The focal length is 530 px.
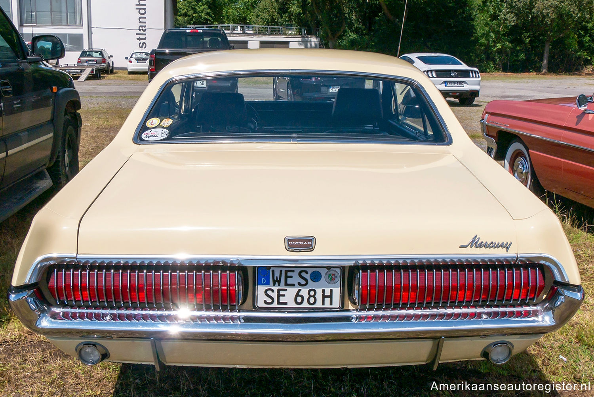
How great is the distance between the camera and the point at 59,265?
2.00 metres

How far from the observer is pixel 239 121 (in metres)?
3.14

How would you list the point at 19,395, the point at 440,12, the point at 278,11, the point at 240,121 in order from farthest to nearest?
the point at 278,11 → the point at 440,12 → the point at 240,121 → the point at 19,395

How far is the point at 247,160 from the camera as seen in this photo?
2.65m

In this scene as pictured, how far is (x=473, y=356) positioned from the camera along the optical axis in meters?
2.15

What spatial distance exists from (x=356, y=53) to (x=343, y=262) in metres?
2.04

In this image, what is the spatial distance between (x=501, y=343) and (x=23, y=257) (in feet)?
6.16

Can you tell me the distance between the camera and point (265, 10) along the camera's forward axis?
209 feet

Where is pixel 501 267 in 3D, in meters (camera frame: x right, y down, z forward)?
(0.79, 0.27, 2.05)

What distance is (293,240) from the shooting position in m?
1.94

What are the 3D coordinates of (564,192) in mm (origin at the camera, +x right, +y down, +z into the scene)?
(2371, -49, 4703)

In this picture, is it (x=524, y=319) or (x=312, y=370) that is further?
(x=312, y=370)

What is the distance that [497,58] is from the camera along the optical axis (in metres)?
38.1

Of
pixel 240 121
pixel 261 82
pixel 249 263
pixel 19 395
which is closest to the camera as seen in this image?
pixel 249 263

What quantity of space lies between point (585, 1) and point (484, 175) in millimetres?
37923

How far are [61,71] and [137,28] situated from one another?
34155mm

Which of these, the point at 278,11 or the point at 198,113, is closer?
the point at 198,113

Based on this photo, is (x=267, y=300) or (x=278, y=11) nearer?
(x=267, y=300)

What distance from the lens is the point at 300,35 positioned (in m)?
53.2

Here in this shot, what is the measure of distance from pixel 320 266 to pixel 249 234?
29cm

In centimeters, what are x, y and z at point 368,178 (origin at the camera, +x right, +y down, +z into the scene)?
(33, -9, 242)

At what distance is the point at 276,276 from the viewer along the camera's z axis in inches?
79.5

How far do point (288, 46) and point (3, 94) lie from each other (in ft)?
162
